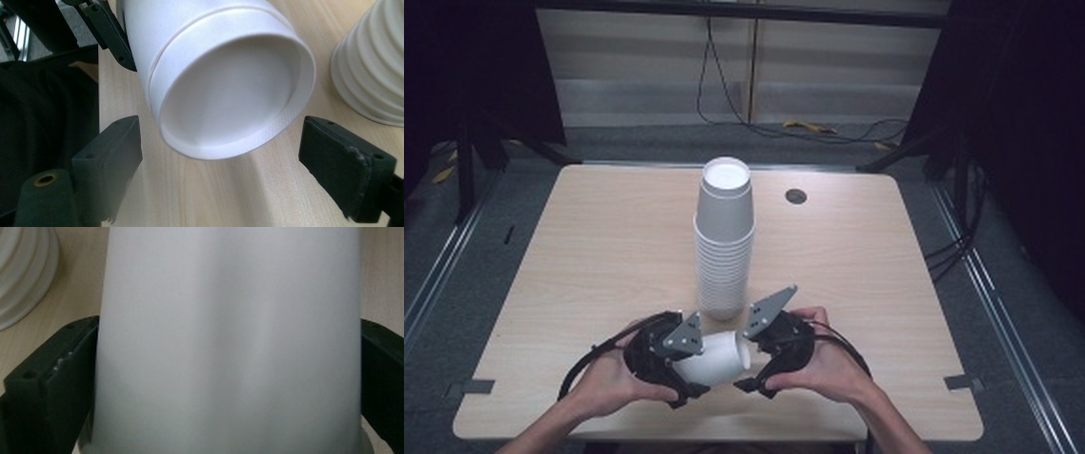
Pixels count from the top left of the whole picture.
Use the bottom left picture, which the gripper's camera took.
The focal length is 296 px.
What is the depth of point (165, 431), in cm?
6.1
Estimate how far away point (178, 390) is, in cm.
6.0
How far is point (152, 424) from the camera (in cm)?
6.2
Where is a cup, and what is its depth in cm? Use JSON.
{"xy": [229, 306], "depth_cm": 5.8}
